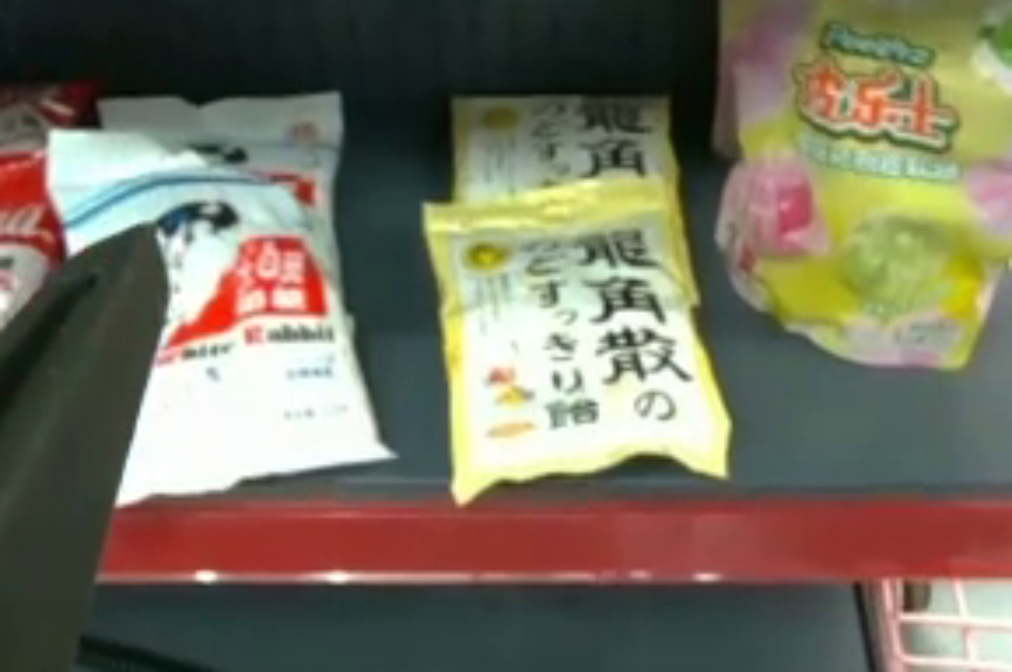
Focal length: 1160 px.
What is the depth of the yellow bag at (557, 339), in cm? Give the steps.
Real size ≈ 11.9 cm
Edges: (445, 351), (692, 325)
Size in the image = √((692 − 445)² + (351 − 325)²) = 248 px
Depth = focal length × real size ÷ size in the image = 1160 × 11.9 ÷ 248 = 55.7 cm
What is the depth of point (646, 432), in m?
0.514
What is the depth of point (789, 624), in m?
0.884
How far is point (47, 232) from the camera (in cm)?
58.6
